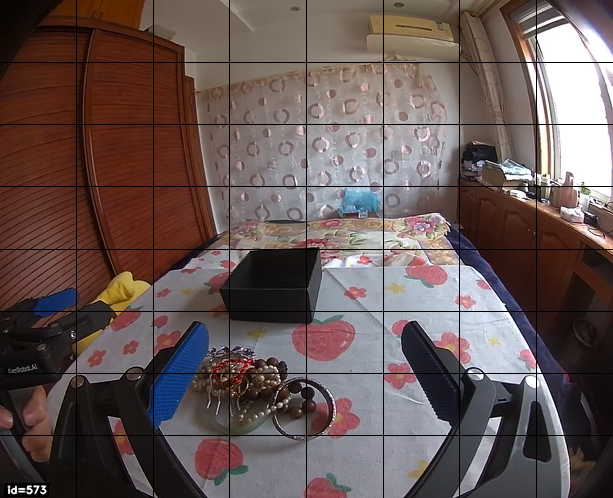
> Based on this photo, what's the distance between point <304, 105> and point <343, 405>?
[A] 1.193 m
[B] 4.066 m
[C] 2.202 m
[C]
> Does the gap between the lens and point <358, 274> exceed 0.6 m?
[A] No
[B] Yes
[A]
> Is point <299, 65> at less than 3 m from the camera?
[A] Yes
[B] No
[A]
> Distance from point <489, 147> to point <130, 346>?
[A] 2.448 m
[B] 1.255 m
[A]
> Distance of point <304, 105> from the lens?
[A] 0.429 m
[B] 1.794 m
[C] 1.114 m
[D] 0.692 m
[B]
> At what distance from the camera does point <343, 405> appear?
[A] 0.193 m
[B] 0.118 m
[A]
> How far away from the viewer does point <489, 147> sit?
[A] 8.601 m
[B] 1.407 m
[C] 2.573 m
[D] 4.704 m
[B]
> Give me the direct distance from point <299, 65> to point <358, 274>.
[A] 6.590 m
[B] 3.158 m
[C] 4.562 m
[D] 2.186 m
[D]
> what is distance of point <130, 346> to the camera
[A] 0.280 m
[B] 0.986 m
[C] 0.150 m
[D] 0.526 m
[A]
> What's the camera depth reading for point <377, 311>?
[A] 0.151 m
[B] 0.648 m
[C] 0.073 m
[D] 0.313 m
[D]
